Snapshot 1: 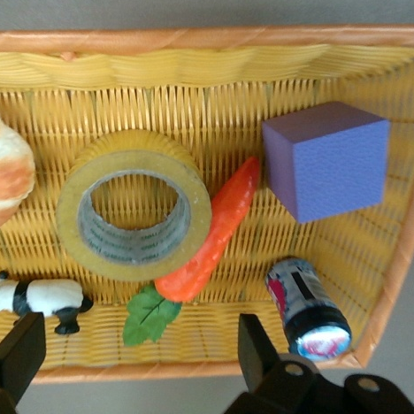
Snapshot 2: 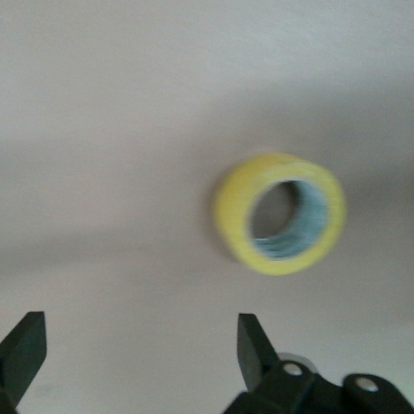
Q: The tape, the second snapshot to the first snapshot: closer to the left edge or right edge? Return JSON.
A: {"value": "left edge"}
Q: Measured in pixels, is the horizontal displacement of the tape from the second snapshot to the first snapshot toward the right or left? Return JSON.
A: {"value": "left"}
